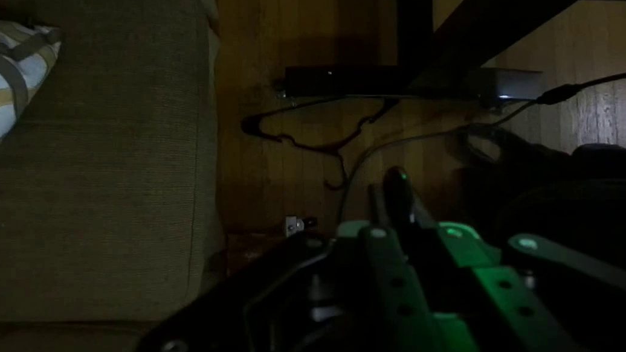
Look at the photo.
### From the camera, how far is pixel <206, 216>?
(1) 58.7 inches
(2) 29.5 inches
2

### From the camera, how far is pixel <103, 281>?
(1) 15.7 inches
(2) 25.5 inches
2

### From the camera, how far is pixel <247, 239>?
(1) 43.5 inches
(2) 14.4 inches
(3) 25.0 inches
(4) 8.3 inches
1

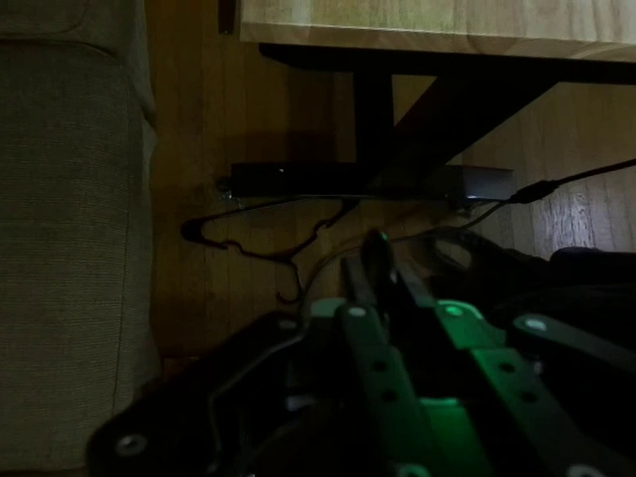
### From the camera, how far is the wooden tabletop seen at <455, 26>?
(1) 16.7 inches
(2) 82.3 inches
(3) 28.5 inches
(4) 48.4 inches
1

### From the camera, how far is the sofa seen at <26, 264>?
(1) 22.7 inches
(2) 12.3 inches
1

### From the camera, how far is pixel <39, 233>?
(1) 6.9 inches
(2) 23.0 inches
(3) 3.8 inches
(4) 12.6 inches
2

